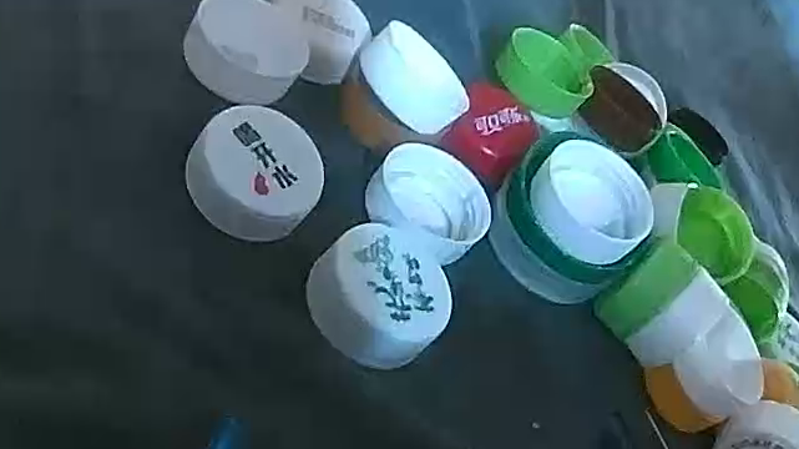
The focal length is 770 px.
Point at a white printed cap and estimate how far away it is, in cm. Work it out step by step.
Location: (380, 293)
Edges: (334, 243), (433, 342)
Span in pixels = sqrt((433 - 334)^2 + (342 - 243)^2) = 140 px
Real span ≈ 2.8 cm
Distance from the camera = focal length * real span / span in pixels = 770 * 2.8 / 140 = 15.4 cm
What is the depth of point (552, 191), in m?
0.18
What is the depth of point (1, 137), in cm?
13.7
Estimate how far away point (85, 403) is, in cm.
11.8
